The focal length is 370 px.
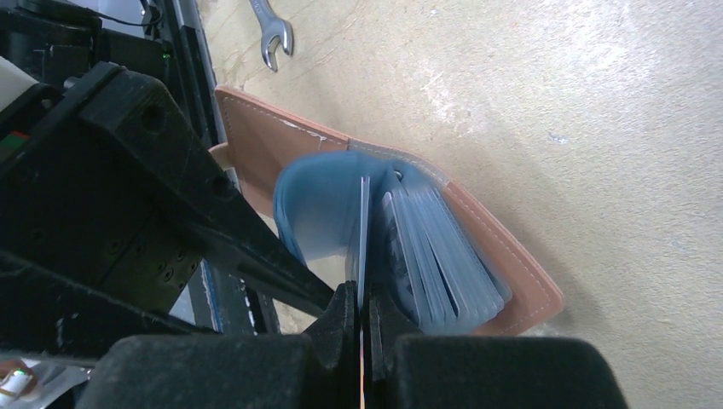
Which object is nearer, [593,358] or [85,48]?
[593,358]

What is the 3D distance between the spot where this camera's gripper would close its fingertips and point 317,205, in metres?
0.033

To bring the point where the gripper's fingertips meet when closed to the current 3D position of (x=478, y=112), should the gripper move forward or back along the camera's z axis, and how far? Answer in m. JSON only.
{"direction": "forward", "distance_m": 0.023}

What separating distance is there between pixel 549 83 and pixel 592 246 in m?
0.067

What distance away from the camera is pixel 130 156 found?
10.4 centimetres

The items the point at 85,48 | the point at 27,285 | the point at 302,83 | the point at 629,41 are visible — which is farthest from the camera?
the point at 85,48

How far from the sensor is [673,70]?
123 millimetres

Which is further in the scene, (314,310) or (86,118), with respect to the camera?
(314,310)

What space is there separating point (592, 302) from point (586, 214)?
0.112ft

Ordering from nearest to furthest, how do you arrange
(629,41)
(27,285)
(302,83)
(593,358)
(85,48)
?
(593,358) < (27,285) < (629,41) < (302,83) < (85,48)

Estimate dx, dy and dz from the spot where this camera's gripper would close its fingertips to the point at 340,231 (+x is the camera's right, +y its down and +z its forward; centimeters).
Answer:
(-1.0, -1.7, 0.9)

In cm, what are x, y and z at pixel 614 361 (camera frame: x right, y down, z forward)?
(9.3, 5.7, 13.8)

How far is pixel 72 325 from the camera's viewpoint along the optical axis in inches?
3.71

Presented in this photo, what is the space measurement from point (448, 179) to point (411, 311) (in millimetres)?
51

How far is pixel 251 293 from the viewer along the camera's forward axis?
32.2 cm

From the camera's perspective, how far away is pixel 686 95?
121 millimetres

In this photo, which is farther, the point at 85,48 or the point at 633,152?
the point at 85,48

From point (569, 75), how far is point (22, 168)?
0.178m

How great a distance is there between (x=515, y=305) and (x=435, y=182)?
0.053 m

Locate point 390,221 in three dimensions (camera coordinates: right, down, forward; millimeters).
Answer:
(8, 5, 138)

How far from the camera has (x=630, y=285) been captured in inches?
5.27

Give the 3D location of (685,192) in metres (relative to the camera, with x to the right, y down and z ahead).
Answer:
(0.106, -0.006, 0.122)

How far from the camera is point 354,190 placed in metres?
0.148

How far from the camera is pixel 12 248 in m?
0.093

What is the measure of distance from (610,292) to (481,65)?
0.361 feet

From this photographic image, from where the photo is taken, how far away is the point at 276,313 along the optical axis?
0.976 feet

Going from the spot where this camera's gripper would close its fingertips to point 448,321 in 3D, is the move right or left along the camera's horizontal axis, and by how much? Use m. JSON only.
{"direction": "right", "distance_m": 0.028}
